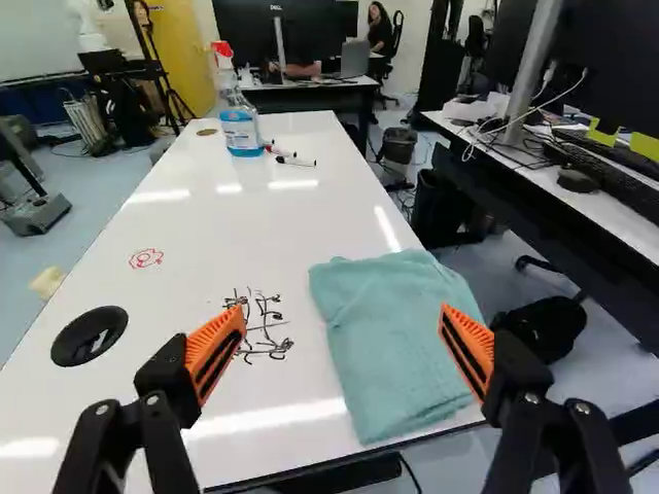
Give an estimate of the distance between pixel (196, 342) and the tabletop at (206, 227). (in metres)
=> ~0.4 m
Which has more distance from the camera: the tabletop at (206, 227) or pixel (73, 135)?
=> Pixel (73, 135)
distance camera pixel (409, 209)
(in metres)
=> ~2.0 m
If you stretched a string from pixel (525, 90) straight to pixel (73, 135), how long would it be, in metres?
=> ~4.9 m
